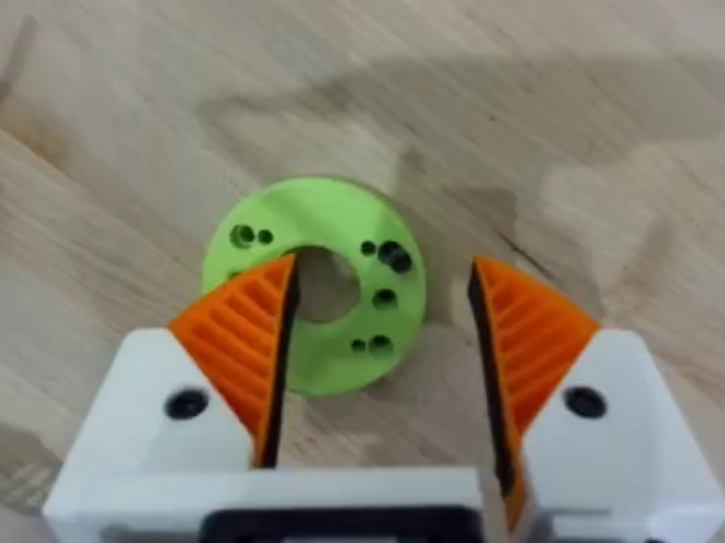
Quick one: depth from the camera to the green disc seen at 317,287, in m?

Close to 0.233 meters.

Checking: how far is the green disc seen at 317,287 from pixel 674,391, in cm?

It comes to 15.9 centimeters.

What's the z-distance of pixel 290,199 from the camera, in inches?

It's about 8.2 inches away.

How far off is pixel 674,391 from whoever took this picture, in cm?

Roughly 23.5 centimeters from the viewpoint.

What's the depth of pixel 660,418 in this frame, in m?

0.112 meters from the camera.

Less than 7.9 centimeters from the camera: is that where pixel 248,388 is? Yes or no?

no

